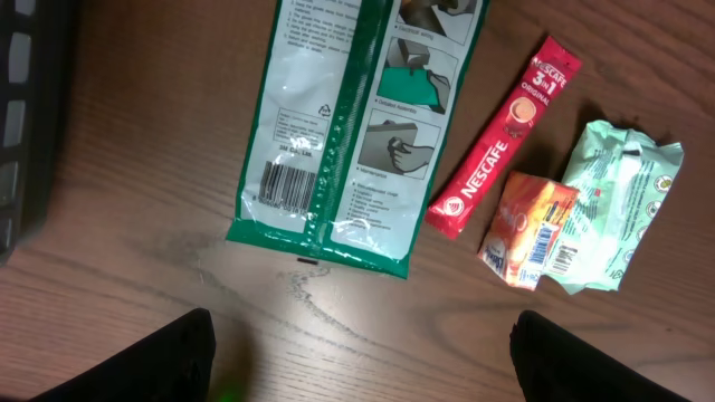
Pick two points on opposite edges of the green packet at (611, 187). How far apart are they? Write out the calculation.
Physical size ≈ 12.6 cm
Edges: (563, 286), (639, 133)
Apparent size = √((639 - 563)² + (286 - 133)²) = 171 px
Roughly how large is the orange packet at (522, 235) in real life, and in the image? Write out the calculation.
Physical size ≈ 7.1 cm
Edges: (506, 280), (545, 179)
Apparent size = √((545 - 506)² + (280 - 179)²) = 108 px
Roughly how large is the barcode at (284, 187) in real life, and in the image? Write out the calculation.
Physical size ≈ 3.6 cm
Edges: (260, 182), (310, 194)
Apparent size = √((310 - 260)² + (194 - 182)²) = 51 px
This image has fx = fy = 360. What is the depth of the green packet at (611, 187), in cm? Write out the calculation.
Distance from the camera = focal length · physical size / apparent size = 360 · 12.6 / 171 = 26.5 cm
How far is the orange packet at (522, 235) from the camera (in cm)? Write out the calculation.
Distance from the camera = focal length · physical size / apparent size = 360 · 7.1 / 108 = 23.7 cm
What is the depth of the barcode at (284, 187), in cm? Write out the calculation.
Distance from the camera = focal length · physical size / apparent size = 360 · 3.6 / 51 = 25.4 cm
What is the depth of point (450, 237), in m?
0.280
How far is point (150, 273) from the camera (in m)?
0.280
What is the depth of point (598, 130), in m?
0.255
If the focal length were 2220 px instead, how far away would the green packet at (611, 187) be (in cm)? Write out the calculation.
Distance from the camera = focal length · physical size / apparent size = 2220 · 12.6 / 171 = 163.6 cm
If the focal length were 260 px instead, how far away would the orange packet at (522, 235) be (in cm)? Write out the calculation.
Distance from the camera = focal length · physical size / apparent size = 260 · 7.1 / 108 = 17.1 cm
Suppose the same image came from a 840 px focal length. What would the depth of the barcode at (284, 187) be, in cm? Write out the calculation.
Distance from the camera = focal length · physical size / apparent size = 840 · 3.6 / 51 = 59.3 cm
